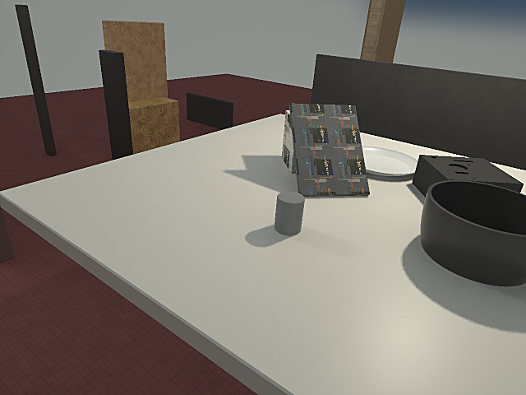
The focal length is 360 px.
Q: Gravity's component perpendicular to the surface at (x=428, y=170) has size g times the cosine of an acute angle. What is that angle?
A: 90 degrees
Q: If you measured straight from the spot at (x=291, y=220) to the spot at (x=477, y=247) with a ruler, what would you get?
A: 23.2 centimetres
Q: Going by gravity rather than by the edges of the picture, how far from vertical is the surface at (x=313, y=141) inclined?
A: 45 degrees
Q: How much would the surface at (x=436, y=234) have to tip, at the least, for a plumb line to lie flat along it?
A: 6 degrees
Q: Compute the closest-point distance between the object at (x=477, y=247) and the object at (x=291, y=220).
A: 16.5 centimetres
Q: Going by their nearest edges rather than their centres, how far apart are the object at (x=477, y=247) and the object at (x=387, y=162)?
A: 17.2 centimetres
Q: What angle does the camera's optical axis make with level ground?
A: 26 degrees
